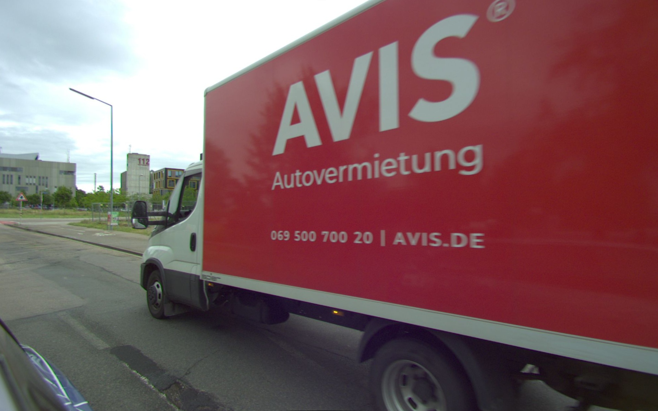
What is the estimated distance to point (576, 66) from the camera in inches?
62.4

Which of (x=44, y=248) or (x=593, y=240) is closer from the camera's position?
(x=593, y=240)

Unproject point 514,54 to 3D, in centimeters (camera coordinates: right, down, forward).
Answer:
(98, -75, 177)

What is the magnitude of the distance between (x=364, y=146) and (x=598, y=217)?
137 cm

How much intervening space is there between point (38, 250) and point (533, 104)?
16.7m

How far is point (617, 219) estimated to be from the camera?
146 centimetres

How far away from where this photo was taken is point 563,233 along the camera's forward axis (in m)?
1.58

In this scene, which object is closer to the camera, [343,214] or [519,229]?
[519,229]

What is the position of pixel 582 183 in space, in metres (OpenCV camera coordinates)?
(1.17, -0.09, 1.55)

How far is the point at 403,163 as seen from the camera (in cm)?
219

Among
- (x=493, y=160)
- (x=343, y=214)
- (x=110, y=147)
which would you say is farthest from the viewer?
(x=110, y=147)

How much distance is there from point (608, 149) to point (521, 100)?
0.44 meters

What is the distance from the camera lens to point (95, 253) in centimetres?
1205

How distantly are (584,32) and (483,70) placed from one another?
45 centimetres

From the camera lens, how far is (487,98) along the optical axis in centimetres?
184

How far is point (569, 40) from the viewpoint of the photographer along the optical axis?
161 centimetres

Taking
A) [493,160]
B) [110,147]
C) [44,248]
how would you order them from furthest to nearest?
[110,147] > [44,248] > [493,160]

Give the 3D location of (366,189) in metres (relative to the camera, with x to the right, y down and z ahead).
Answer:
(0.30, -0.10, 2.39)

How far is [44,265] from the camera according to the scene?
9.36 metres

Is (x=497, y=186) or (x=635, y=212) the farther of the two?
(x=497, y=186)

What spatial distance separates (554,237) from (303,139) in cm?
187

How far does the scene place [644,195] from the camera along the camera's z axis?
4.61 feet

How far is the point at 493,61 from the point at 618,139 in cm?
70
